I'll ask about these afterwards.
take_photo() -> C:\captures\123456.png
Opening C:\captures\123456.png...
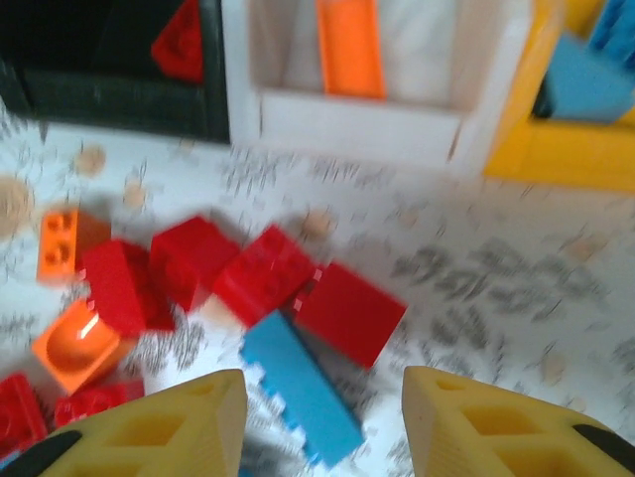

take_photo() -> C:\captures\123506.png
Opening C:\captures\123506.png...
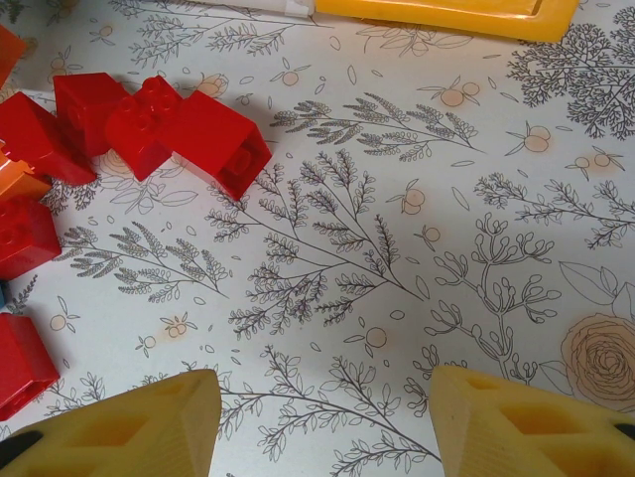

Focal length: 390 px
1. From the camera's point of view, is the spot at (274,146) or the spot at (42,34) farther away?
spot at (42,34)
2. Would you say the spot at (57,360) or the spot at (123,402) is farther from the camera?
spot at (57,360)
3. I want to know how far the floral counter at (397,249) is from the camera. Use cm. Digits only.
18
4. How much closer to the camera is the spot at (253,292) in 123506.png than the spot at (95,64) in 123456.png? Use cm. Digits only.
5
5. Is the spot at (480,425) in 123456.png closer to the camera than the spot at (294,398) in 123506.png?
Yep
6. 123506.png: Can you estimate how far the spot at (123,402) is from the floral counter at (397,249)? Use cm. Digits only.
14
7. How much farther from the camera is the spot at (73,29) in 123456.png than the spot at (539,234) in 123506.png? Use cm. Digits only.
5
